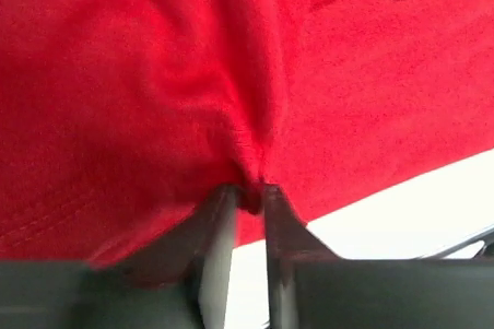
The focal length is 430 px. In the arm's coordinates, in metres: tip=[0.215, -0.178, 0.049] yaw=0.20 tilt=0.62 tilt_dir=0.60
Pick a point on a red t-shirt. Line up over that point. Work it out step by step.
Red t-shirt: at (253, 9)
Going straight down, the gripper lands at: (242, 184)
Error right in the image ≈ 0.012 m
Error up in the image ≈ 0.059 m
Image right, in the arm's axes = (cos(yaw), sin(yaw)) = (cos(0.20), sin(0.20)) = (0.980, 0.199)
Image up, in the arm's axes = (-sin(yaw), cos(yaw)) = (-0.199, 0.980)
Move = error right × image right + error up × image up = 0.012 × (0.980, 0.199) + 0.059 × (-0.199, 0.980) = (0.000, 0.060) m
New position = tip + move = (0.215, -0.178) + (0.000, 0.060) = (0.215, -0.118) m
Length of the move = √(0.000² + 0.060²) = 0.060 m
Lined up to begin with (within 0.02 m)? 0.060 ≥ 0.02, so no
